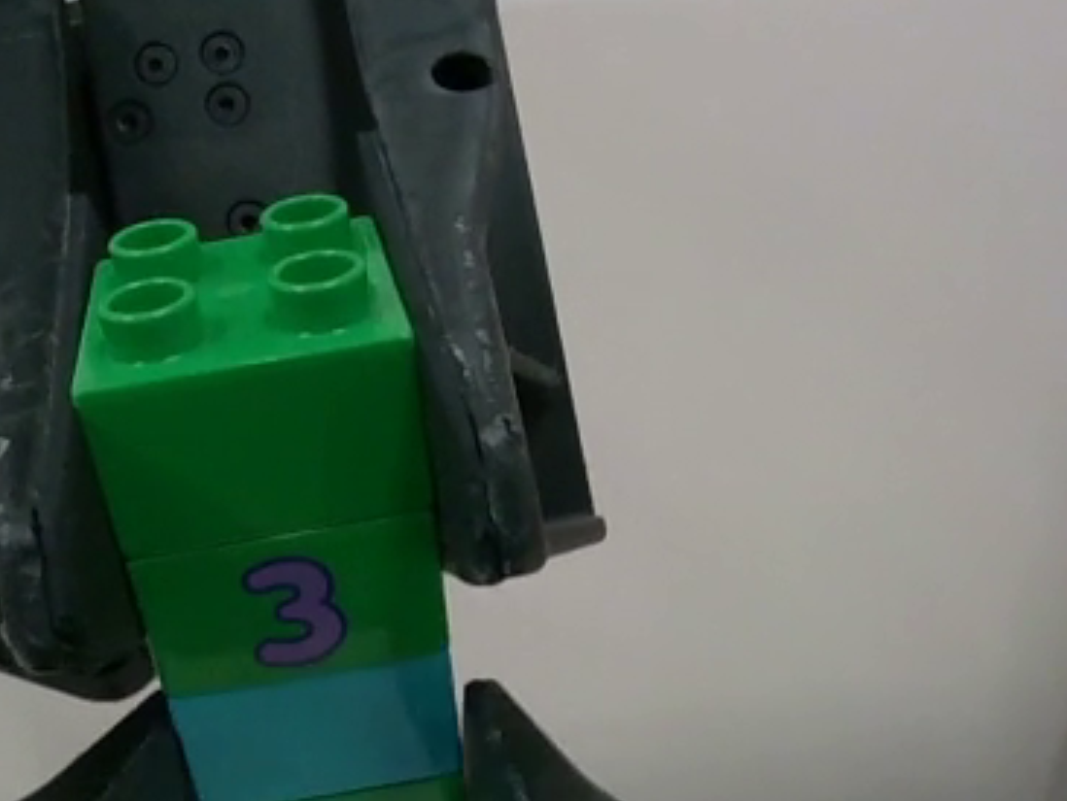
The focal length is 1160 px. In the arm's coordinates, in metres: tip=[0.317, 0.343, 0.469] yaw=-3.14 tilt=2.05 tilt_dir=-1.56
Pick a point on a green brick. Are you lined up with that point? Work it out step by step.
Green brick: at (243, 383)
Going straight down, the gripper lands at: (336, 707)
Error right in the image ~ -0.006 m
Error up in the image ~ -0.028 m, ignoring height (the point only appears above the landing spot because of the viewpoint)
Image right, in the arm's axes = (cos(yaw), sin(yaw)) = (cos(-3.14), sin(-3.14)) = (-1.000, -0.002)
Image up, in the arm's axes = (-sin(yaw), cos(yaw)) = (0.002, -1.000)
Move = error right * image right + error up * image up = -0.006 * (-1.000, -0.002) + (-0.028) * (0.002, -1.000) = (0.006, 0.028) m
Goal = tip + move = (0.317, 0.343) + (0.006, 0.028) = (0.323, 0.371) m
Distance to move = sqrt(0.006**2 + 0.028**2) = 0.029 m
Lined up (within 0.02 m)? 0.029 >= 0.02, so no
